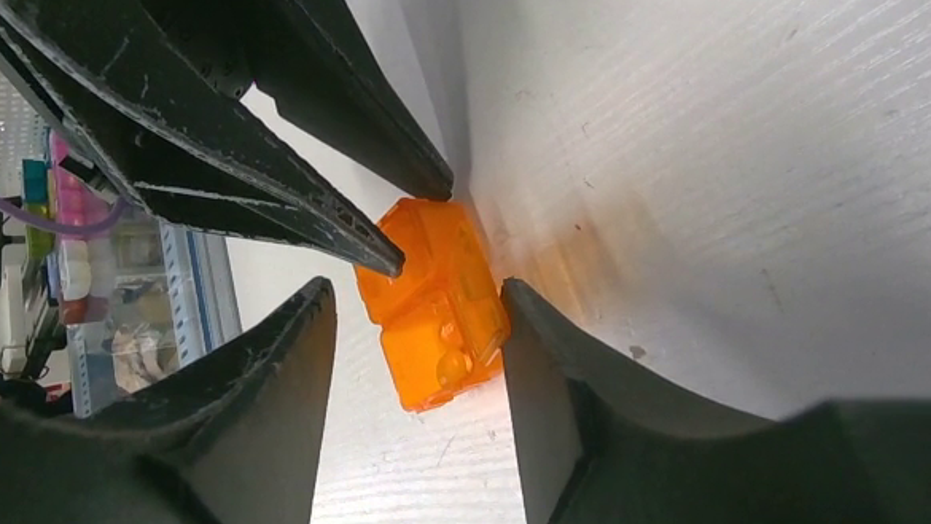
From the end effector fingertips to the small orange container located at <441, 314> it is 0.031 metres.
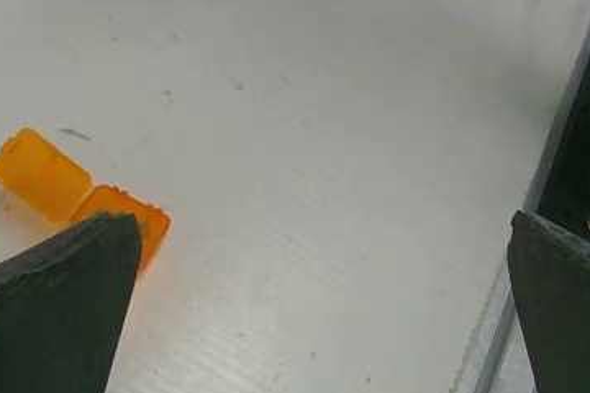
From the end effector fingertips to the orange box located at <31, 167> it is 0.180 metres.
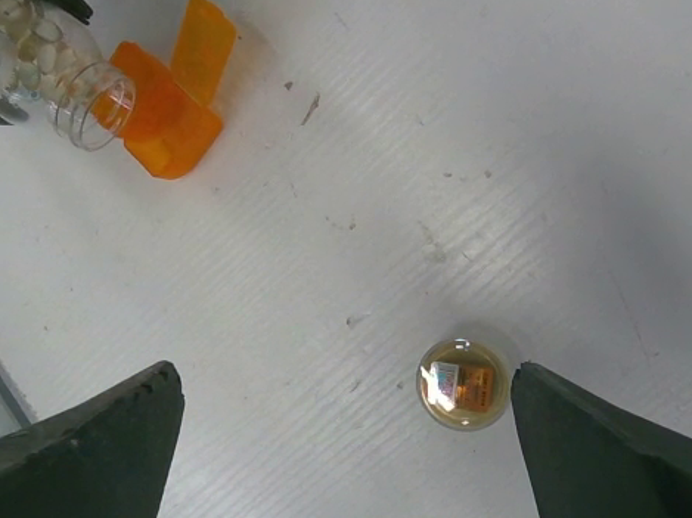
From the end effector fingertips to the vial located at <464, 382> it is 0.096 metres.
